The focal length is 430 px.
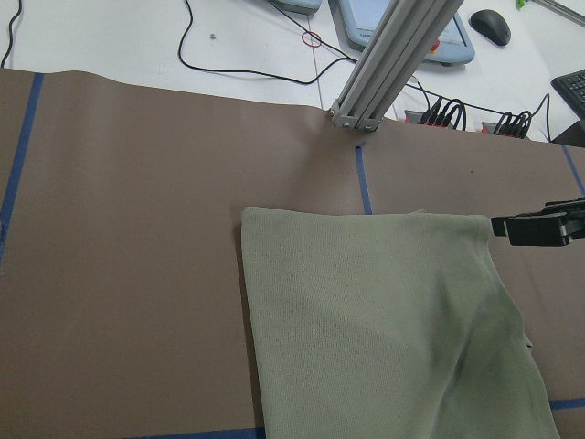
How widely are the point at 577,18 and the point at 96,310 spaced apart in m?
1.435

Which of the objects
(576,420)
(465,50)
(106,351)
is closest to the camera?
(106,351)

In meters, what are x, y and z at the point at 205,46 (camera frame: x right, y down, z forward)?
(-0.154, -0.308, 0.744)

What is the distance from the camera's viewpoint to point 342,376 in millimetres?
434

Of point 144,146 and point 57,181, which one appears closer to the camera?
point 57,181

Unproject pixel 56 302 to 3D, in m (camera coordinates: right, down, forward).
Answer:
(-0.218, 0.074, 0.390)

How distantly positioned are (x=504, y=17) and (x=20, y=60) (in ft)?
3.605

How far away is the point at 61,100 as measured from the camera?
1.601 feet

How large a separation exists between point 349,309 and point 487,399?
0.591 ft

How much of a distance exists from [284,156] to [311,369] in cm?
26.2

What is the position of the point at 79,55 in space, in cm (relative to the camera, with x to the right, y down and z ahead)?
(-33.1, -25.9, 66.0)

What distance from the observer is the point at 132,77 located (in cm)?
67.0

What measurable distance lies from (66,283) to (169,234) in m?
0.107

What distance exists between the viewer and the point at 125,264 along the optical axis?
424mm

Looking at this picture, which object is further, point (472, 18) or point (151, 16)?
point (472, 18)

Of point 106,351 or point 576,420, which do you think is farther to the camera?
point 576,420

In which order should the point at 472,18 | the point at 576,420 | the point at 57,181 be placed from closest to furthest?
the point at 57,181
the point at 576,420
the point at 472,18

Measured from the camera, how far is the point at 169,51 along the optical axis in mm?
715

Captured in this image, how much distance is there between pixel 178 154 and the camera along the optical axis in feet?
1.643

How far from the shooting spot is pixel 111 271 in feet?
1.370

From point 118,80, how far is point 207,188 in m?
0.302

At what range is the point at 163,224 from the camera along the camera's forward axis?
0.455 meters

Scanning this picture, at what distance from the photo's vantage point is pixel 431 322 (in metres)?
0.495
